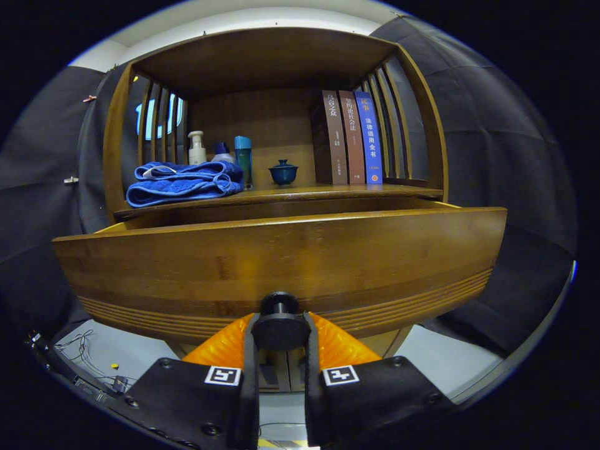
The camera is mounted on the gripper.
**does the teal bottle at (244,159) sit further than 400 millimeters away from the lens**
Yes.

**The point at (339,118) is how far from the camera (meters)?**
About 0.448 meters.

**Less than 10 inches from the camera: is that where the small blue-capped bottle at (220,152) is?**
No.

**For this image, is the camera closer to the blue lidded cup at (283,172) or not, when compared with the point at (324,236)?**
No.

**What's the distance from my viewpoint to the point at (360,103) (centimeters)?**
About 43.1 centimeters.

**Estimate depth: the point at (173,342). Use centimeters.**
About 12.6 centimeters.

